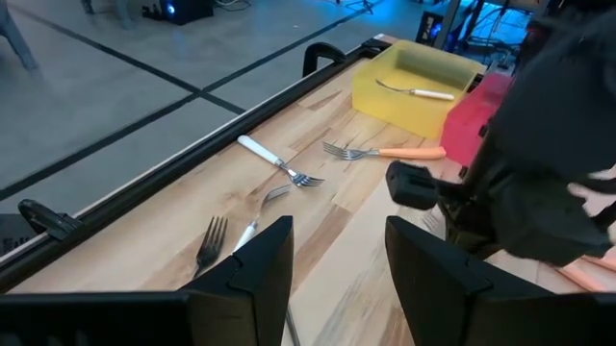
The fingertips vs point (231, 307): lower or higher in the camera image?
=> higher
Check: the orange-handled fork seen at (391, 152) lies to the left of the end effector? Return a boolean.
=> false
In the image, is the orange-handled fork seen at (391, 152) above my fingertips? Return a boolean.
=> true
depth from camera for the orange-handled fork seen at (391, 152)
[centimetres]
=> 49.4 cm
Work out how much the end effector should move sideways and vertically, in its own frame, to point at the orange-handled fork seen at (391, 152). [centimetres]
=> right: 11.5 cm / down: 7.8 cm
